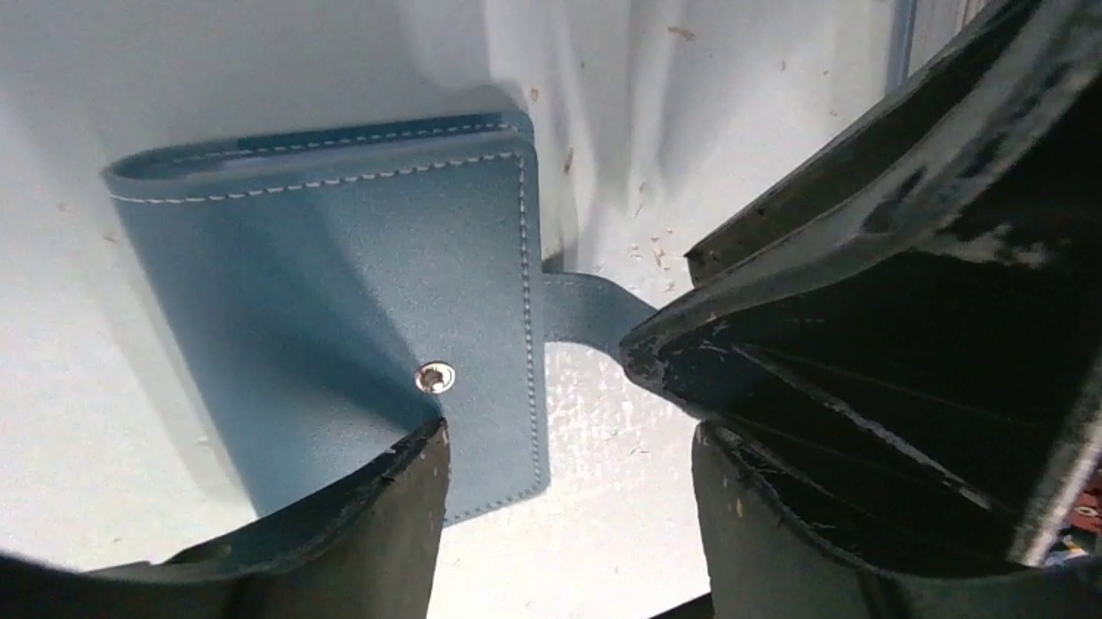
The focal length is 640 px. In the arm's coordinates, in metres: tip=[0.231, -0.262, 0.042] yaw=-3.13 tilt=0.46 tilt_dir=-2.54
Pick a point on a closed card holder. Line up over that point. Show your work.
Closed card holder: at (331, 309)
Where the gripper would land: (544, 391)
Offset right in the picture ~ -0.045 m
Offset up in the picture ~ 0.036 m
Picture right, in the arm's axes = (cos(yaw), sin(yaw)) = (cos(-3.13), sin(-3.13)) = (-1.000, -0.012)
Picture up, in the arm's axes = (-sin(yaw), cos(yaw)) = (0.012, -1.000)
Move = offset right * picture right + offset up * picture up = -0.045 * (-1.000, -0.012) + 0.036 * (0.012, -1.000) = (0.045, -0.035) m
Target = tip + move = (0.231, -0.262) + (0.045, -0.035) = (0.276, -0.297) m
Distance to move = sqrt(0.045**2 + (-0.035)**2) = 0.057 m
Lined up to begin with (within 0.02 m)? 0.057 >= 0.02, so no
